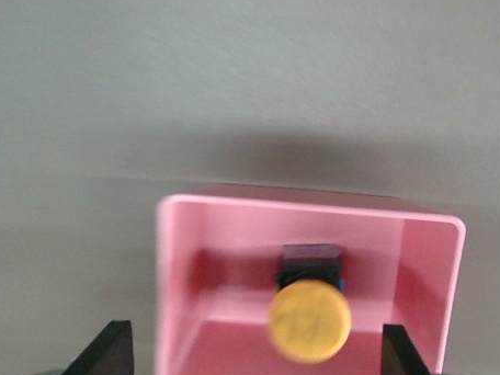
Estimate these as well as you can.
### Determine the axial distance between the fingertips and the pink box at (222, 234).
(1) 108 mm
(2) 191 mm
(1)

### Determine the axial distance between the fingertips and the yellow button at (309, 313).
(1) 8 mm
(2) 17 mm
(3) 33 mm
(3)

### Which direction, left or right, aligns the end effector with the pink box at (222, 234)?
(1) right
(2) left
(2)

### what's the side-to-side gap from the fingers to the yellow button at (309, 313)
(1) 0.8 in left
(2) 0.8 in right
(2)

